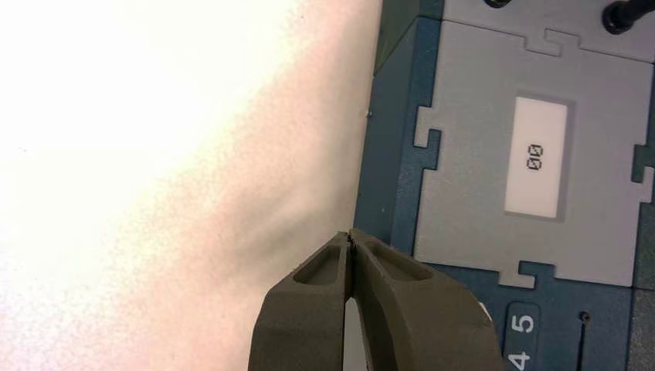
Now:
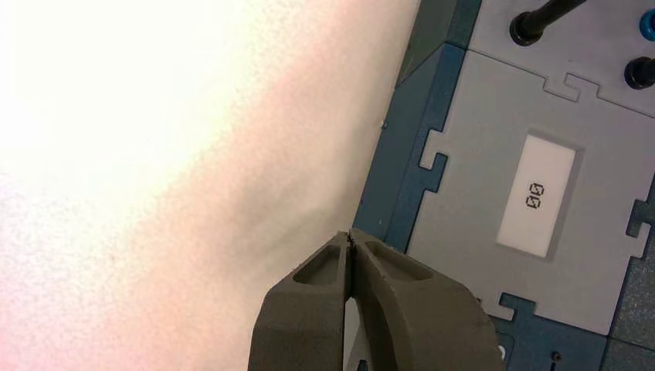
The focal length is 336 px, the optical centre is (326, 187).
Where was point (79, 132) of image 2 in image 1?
[154, 230]
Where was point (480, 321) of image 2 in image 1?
on the gripper
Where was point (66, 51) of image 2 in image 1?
[150, 147]
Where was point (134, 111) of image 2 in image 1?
[211, 212]
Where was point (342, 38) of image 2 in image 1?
hidden
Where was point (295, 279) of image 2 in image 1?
on the gripper
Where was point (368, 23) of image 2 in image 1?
hidden
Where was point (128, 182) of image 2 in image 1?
[198, 284]
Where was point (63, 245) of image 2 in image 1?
[127, 345]
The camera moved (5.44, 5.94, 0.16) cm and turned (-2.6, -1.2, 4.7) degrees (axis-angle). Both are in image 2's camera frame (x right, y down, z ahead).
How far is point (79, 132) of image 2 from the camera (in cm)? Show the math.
Same point in image 1: (154, 230)
Lens distortion: small
Corrected for the turn = (154, 230) rotated by (2.6, 1.2, -4.7) degrees = (167, 228)
Parallax in y = 228 - 132 = 96 px
Pixels from centre = 228 - 187 = 41 px
Depth = (focal length * move down - pixels from centre * move ahead) / parallax = (336 * 5.94 - 41 * 0.16) / 96 = (1995.84 - 6.56) / 96 = 1989.28 / 96 = 20.7 cm
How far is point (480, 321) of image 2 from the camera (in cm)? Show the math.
Same point in image 1: it moves with the camera, so can't triangulate
Estimated depth ≈ 7.1 cm
